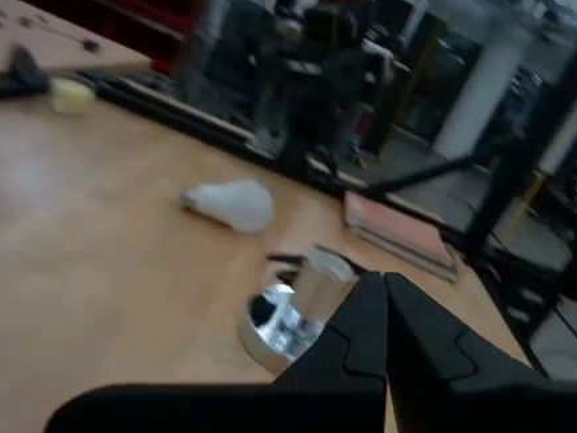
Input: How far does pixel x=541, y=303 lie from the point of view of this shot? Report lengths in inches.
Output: 29.5 in, roughly.
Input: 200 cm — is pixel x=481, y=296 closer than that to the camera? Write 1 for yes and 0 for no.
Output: 1
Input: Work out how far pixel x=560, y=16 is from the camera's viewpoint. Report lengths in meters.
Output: Pixel x=560, y=16 sits about 3.667 m away.
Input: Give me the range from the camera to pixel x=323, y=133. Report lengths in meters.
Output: Pixel x=323, y=133 sits about 0.720 m away.
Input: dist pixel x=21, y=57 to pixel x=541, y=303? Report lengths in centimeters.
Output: approx 91.9 cm
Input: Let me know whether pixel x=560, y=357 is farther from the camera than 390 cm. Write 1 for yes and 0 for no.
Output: 0
